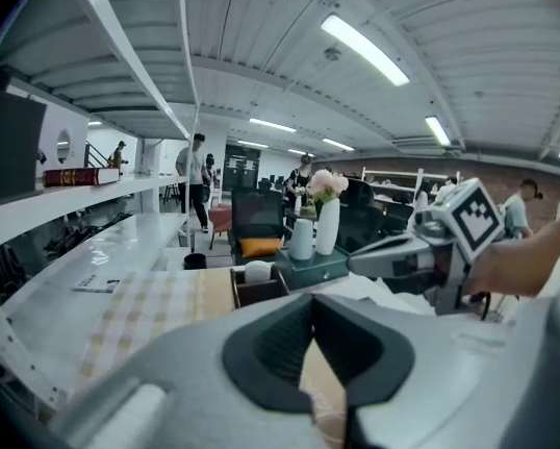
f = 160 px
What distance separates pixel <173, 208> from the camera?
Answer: Estimated at 355.8 centimeters.
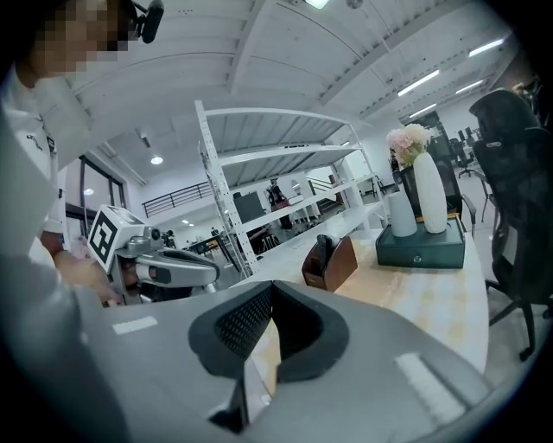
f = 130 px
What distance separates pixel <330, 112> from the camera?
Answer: Estimated at 246.6 centimeters.
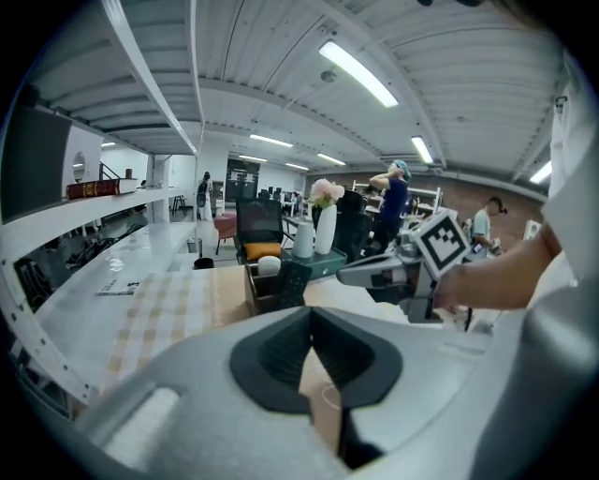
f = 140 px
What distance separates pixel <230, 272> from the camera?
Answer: Estimated at 46.8 centimeters.
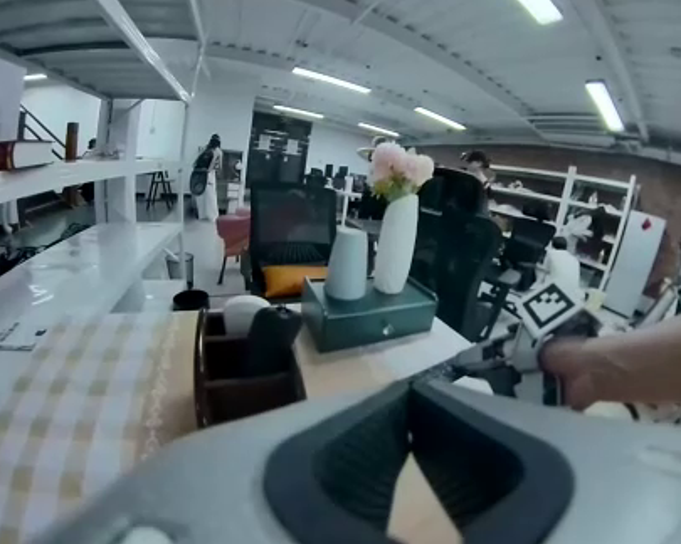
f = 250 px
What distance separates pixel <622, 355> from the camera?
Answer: Estimated at 14.2 centimeters.
